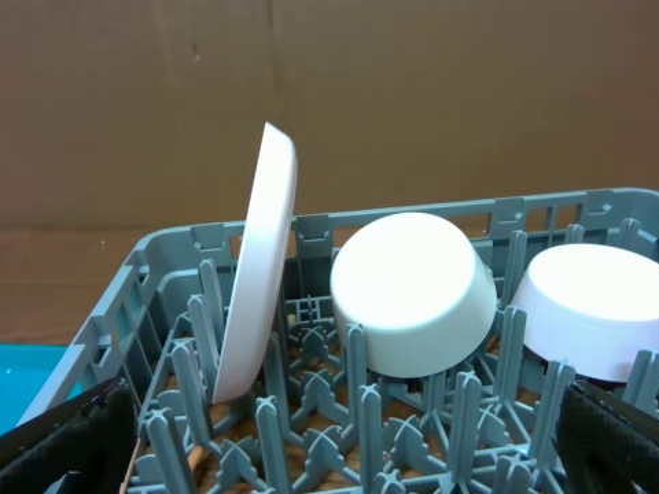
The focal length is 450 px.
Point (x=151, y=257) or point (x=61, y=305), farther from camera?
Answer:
Point (x=61, y=305).
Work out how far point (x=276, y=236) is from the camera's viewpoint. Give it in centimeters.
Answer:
About 21.9 cm.
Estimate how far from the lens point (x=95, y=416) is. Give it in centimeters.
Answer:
It's 8.3 cm away.
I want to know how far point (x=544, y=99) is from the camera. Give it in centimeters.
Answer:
I'd say 53.8 cm.
